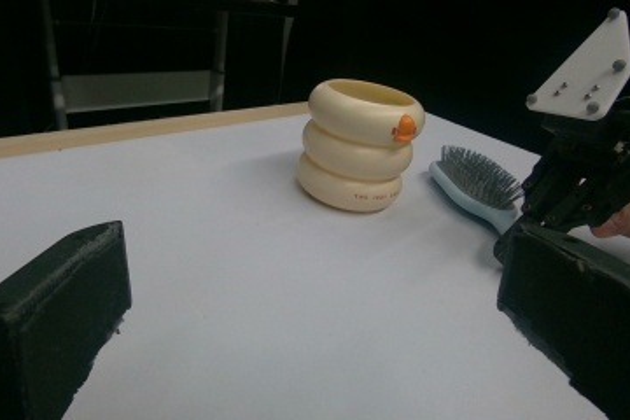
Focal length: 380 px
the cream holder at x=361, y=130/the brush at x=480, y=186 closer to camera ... The cream holder
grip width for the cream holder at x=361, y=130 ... 95mm
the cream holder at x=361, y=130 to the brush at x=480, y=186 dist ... 157mm
